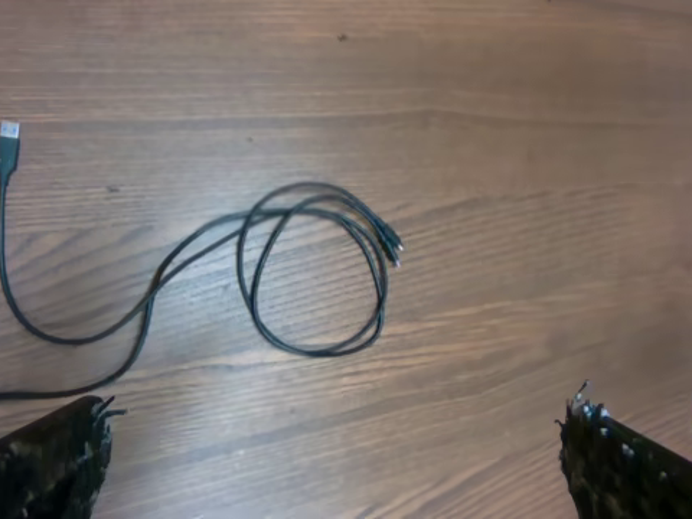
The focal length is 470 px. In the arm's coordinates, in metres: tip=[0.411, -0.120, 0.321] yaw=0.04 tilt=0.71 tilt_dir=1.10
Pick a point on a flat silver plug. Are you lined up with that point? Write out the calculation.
Flat silver plug: pixel (7, 144)
Where the gripper would land, going straight down: (191, 351)
Offset right in the image ≈ -0.146 m
Offset up in the image ≈ 0.158 m
Image right, in the arm's axes = (cos(yaw), sin(yaw)) = (cos(0.04), sin(0.04)) = (0.999, 0.040)
Image up, in the arm's axes = (-sin(yaw), cos(yaw)) = (-0.040, 0.999)
Move = offset right × image right + offset up × image up = -0.146 × (0.999, 0.040) + 0.158 × (-0.040, 0.999) = (-0.152, 0.152) m
New position = tip + move = (0.411, -0.120) + (-0.152, 0.152) = (0.259, 0.032) m
Length of the move = √((-0.152)² + 0.152²) = 0.215 m
Lined up (within 0.02 m)? 0.215 ≥ 0.02, so no
